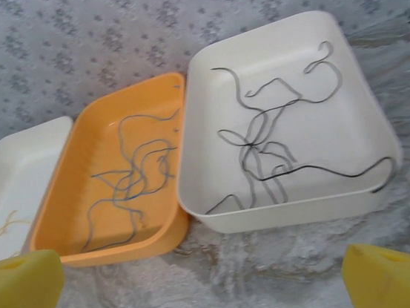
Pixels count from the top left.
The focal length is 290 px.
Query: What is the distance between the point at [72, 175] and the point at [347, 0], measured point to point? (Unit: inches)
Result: Close to 23.2 in.
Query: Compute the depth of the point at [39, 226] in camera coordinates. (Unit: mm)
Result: I'd say 442 mm.
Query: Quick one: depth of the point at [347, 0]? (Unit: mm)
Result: It's roughly 516 mm from the lens.
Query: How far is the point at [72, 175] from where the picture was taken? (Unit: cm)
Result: Maybe 52.9 cm.
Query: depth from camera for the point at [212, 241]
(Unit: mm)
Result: Around 397 mm.
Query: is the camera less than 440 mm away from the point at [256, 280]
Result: yes
